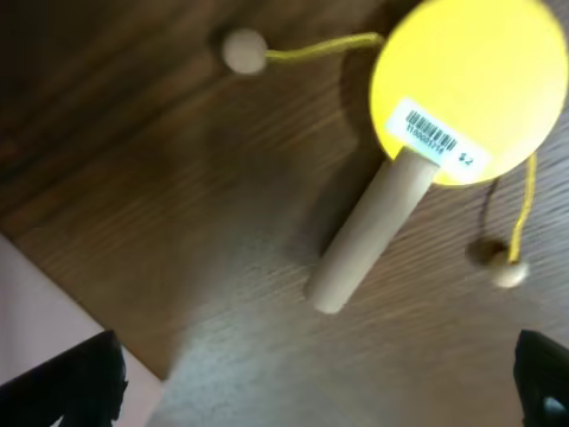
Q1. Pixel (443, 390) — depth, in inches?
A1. That's 6.3 inches.

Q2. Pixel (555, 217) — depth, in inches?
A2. That's 4.6 inches.

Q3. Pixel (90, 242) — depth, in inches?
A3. That's 6.1 inches.

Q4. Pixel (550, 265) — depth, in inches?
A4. That's 4.9 inches.

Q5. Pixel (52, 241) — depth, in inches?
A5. That's 6.2 inches.

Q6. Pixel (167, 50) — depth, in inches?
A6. That's 4.6 inches.

